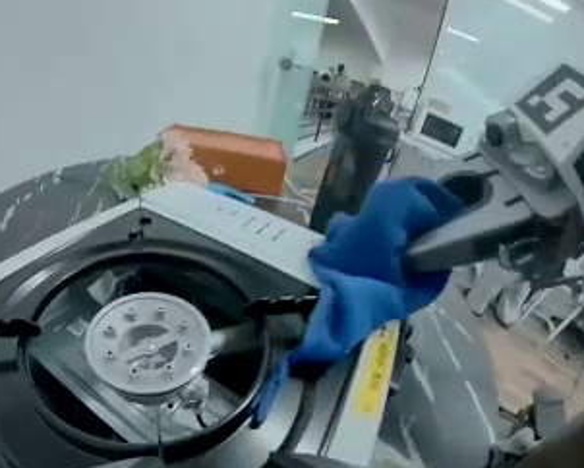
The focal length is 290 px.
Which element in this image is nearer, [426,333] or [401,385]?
[401,385]

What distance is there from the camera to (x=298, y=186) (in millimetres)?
670

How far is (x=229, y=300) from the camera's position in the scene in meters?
0.178

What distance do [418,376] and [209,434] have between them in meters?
0.259

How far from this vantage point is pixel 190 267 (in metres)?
0.189

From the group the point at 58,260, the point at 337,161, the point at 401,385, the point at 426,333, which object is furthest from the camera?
the point at 337,161

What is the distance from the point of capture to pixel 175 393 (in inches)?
4.39

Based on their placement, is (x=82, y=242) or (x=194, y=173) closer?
(x=82, y=242)

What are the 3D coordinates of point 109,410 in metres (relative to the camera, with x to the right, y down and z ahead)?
(-0.078, 0.076, 0.094)

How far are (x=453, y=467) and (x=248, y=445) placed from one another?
224mm

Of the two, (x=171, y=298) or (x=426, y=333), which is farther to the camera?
(x=426, y=333)

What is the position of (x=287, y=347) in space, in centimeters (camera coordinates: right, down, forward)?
(-0.1, 6.1, 15.3)

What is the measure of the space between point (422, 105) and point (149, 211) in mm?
2647

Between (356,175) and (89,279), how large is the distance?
0.364 metres

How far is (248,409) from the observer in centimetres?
10.3

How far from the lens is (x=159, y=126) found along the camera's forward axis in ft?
3.929

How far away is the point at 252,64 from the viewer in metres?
1.739

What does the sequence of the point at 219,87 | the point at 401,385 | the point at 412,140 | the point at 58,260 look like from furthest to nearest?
the point at 412,140, the point at 219,87, the point at 401,385, the point at 58,260

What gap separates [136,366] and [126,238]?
0.107 metres

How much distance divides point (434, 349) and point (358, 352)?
0.208 m

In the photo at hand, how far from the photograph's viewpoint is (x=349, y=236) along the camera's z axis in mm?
222

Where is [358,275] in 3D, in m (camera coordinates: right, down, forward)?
(0.049, 0.029, 0.216)

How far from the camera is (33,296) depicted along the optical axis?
0.120 m
